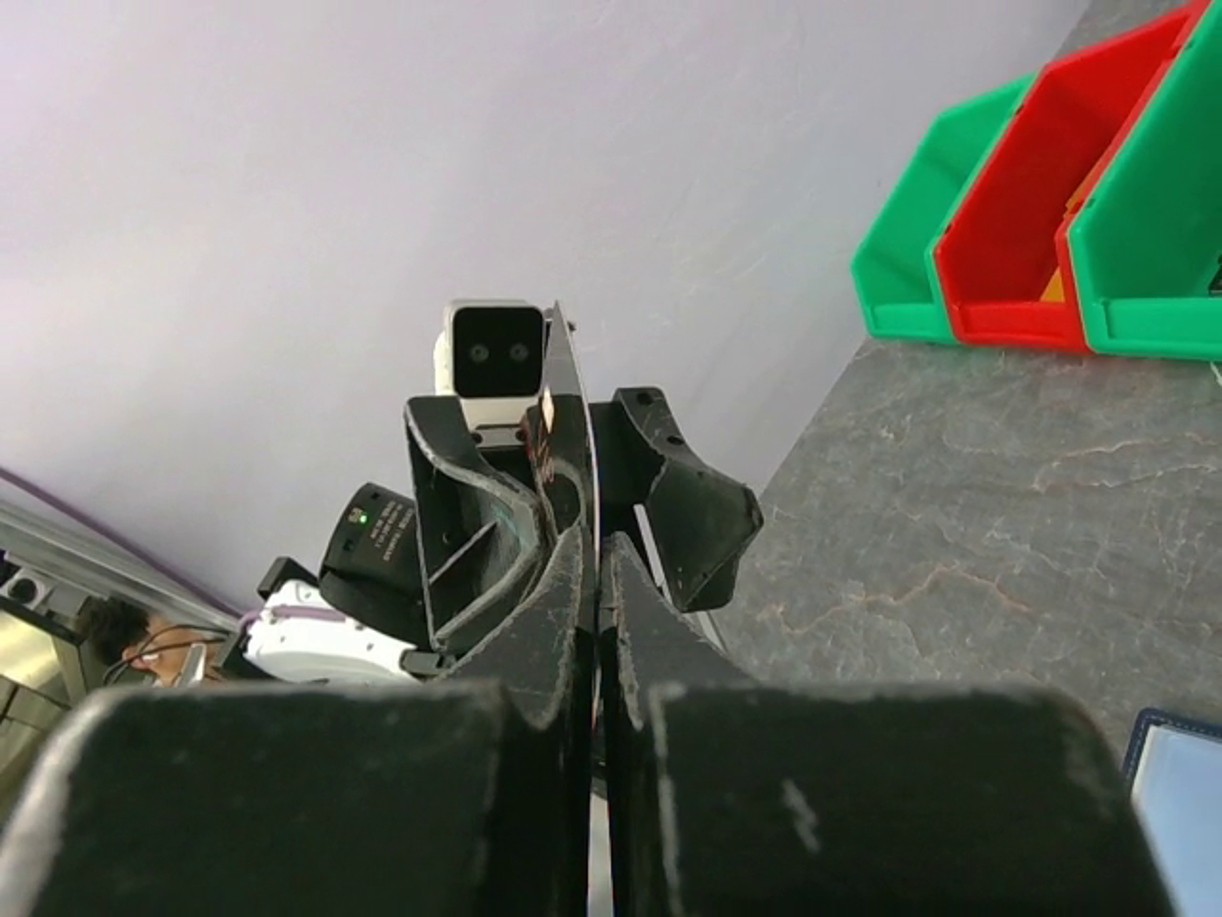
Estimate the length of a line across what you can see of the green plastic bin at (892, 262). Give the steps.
Actual span ≈ 18.4 cm
Opposite edges: (893, 337), (961, 104)
Apparent span = sqrt((961 - 893)^2 + (337 - 104)^2) = 243 px
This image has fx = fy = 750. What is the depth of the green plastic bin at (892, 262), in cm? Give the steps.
Distance = focal length * actual span / apparent span = 750 * 18.4 / 243 = 56.8 cm
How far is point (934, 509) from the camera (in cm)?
49.4
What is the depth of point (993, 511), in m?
0.446
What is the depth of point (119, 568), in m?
0.748
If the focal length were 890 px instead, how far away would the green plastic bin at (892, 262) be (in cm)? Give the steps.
Distance = focal length * actual span / apparent span = 890 * 18.4 / 243 = 67.4 cm
